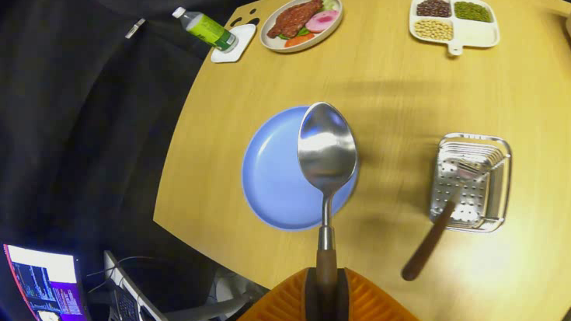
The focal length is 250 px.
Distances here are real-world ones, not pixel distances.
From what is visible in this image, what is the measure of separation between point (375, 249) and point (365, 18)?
49.4cm

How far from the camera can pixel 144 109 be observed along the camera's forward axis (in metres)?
0.94

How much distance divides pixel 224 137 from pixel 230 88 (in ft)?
0.47

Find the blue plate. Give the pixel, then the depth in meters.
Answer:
(273, 183), 0.426 meters

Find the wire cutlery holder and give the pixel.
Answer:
(471, 181)

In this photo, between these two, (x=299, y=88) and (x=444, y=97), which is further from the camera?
(x=299, y=88)

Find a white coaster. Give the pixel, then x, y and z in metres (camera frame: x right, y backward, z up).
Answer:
(244, 38), at (-0.126, -0.618, 0.379)

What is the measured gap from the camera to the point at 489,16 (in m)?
0.27

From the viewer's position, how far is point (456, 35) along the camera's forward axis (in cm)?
30.0

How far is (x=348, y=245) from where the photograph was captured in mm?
333

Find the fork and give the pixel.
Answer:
(440, 225)

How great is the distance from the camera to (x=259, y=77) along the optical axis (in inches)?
21.14

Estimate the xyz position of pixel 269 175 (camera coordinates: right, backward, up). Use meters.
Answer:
(-0.027, -0.433, -0.028)

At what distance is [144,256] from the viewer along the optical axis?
1.02 meters

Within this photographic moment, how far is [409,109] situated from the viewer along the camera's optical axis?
333 millimetres

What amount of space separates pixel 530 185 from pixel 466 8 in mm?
382

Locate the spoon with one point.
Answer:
(327, 152)

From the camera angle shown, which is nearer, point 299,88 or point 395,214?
point 395,214

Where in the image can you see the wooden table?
(565,194)

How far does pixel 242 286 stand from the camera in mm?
1314

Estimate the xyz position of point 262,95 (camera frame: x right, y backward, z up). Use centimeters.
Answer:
(-5.2, -51.2, 15.4)

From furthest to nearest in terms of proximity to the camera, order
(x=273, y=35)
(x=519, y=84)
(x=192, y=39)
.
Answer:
(x=192, y=39) → (x=273, y=35) → (x=519, y=84)

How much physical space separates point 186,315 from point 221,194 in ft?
3.44
